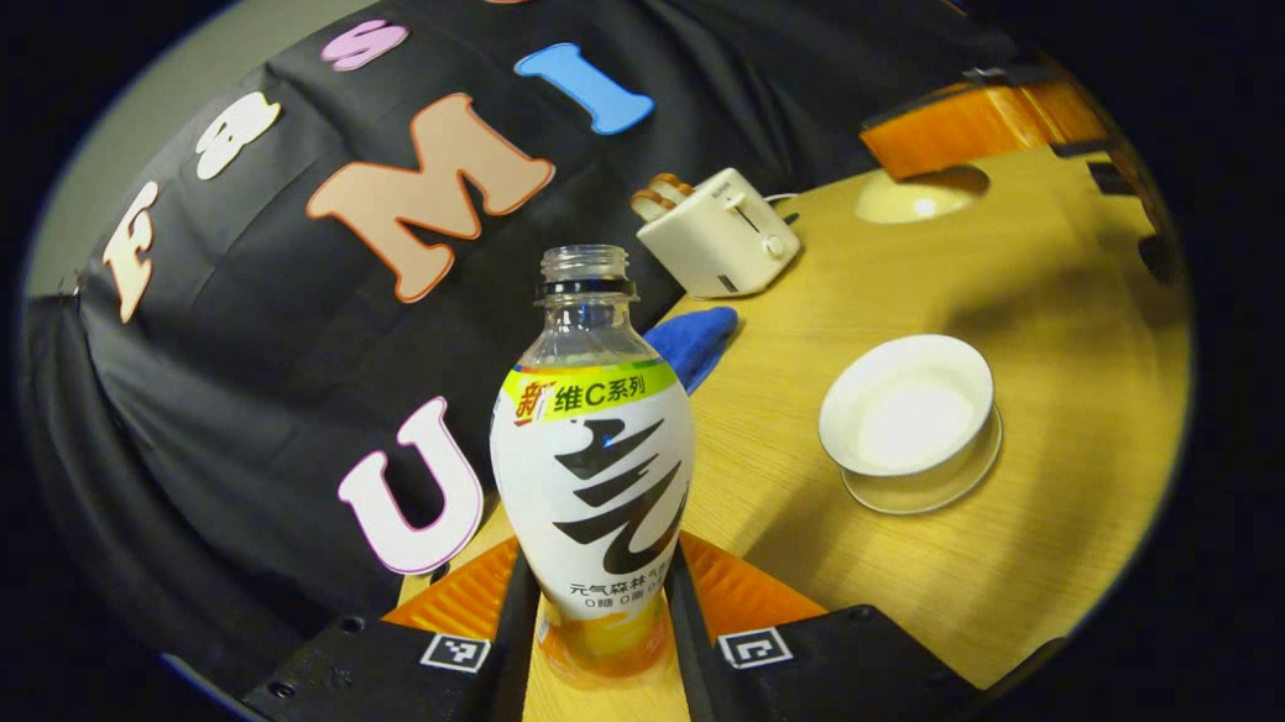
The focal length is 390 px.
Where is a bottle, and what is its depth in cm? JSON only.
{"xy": [593, 425], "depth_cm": 8.8}
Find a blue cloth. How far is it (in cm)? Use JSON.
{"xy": [685, 335], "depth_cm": 43.5}
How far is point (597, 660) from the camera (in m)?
0.107
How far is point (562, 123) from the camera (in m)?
0.639
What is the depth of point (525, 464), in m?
0.092
